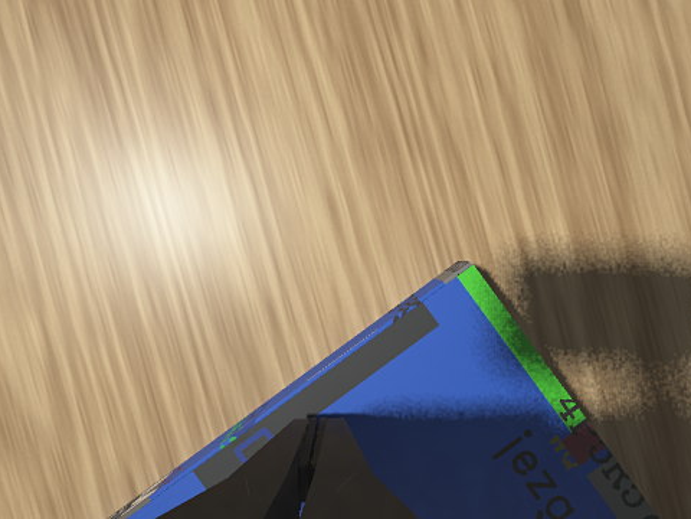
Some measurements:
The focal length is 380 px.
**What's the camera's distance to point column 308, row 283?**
0.112 m

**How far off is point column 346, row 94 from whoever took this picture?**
0.111 m

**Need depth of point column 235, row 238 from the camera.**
0.113 m

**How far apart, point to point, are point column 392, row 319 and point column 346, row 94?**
0.066 m

